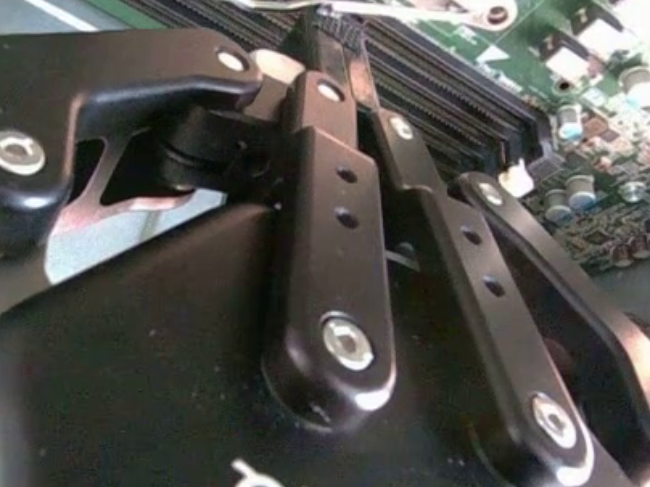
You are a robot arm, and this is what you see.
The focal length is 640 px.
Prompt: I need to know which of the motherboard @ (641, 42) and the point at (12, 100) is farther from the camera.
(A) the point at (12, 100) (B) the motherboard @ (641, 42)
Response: B

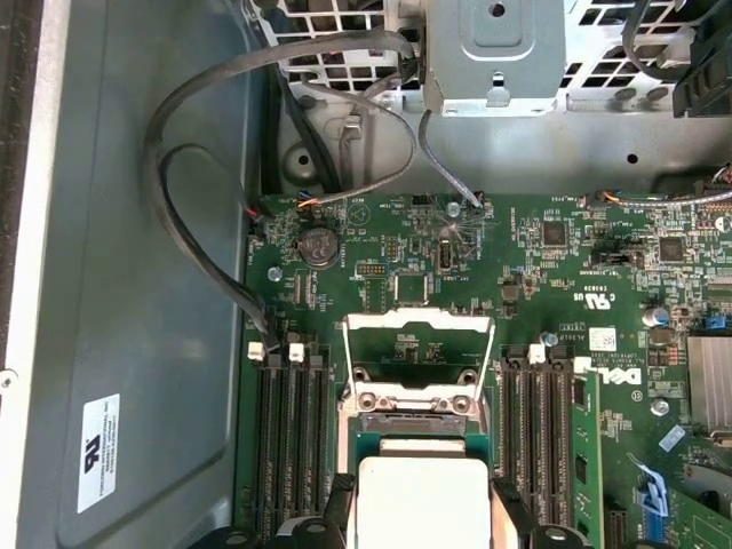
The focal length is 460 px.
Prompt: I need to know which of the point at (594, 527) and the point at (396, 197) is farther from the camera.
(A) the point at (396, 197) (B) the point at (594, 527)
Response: A

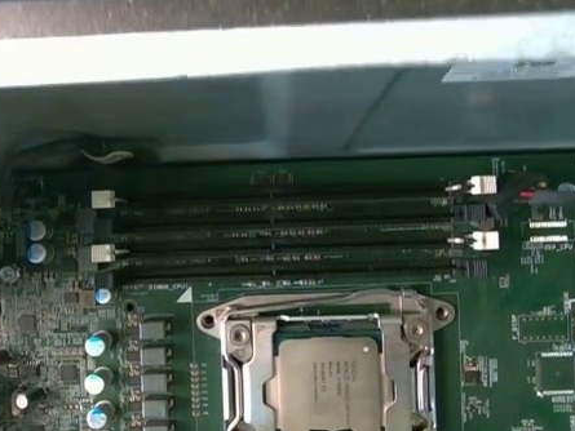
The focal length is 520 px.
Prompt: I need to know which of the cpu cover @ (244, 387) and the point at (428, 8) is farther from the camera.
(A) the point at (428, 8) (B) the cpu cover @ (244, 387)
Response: B

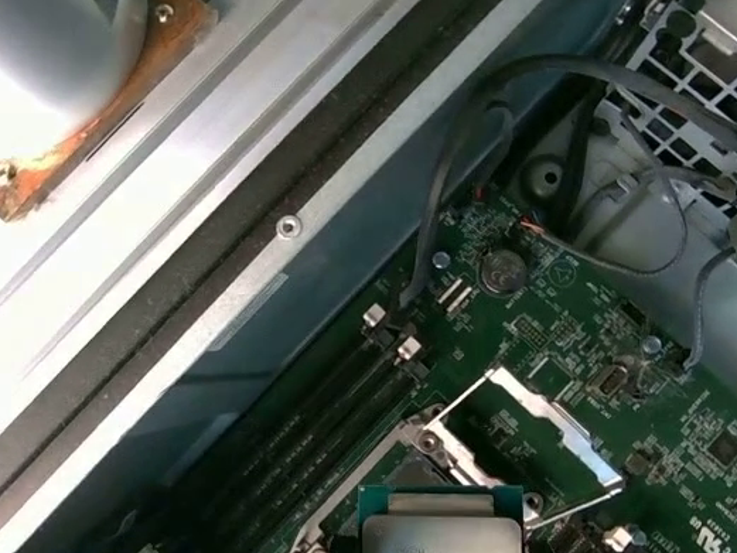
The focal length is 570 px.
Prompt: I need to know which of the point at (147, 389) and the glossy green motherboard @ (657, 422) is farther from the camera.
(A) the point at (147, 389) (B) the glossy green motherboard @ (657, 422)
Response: B

